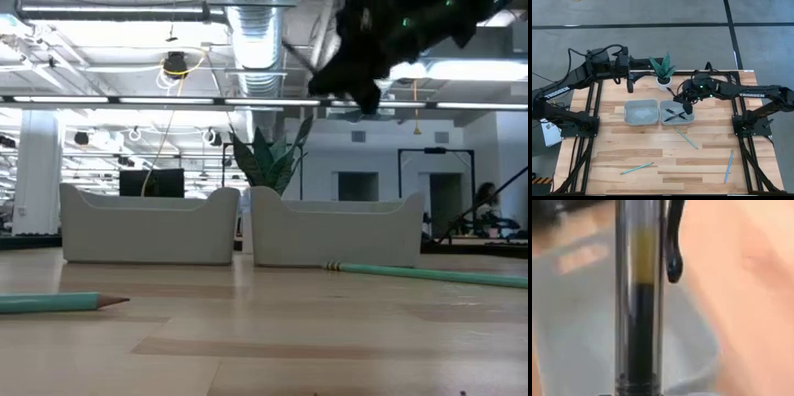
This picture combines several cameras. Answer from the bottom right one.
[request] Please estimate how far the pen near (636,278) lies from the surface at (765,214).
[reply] about 44.6 centimetres
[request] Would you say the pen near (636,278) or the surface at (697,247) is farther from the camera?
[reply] the surface at (697,247)
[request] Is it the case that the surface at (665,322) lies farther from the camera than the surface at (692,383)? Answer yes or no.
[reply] yes
